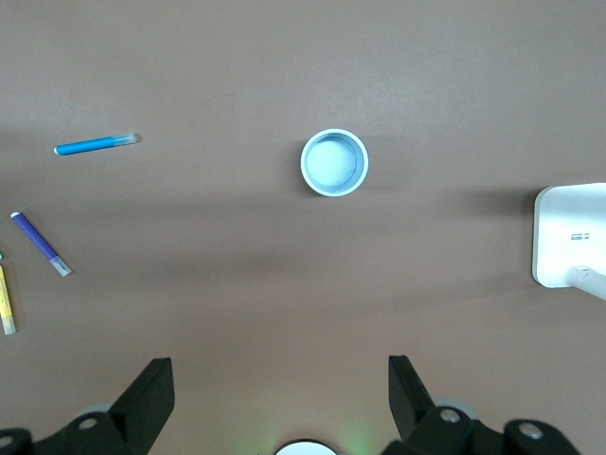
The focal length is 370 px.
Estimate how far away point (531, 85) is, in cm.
54.9
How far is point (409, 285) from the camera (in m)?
0.628
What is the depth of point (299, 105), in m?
0.567
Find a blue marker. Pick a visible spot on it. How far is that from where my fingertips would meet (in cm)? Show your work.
Where the fingertips would meet: at (281, 362), depth ≈ 16.4 cm
Blue marker: at (68, 149), depth ≈ 58.5 cm
Ahead = object depth - fingertip depth = 58.5 - 16.4 = 42.1 cm
Right of the fingertips ≈ -37.0 cm
Down from the fingertips ≈ -18.8 cm
Distance = √(ahead² + right² + down²) = √(42.1² + (-37.0)² + (-18.8)²) = 59.1 cm
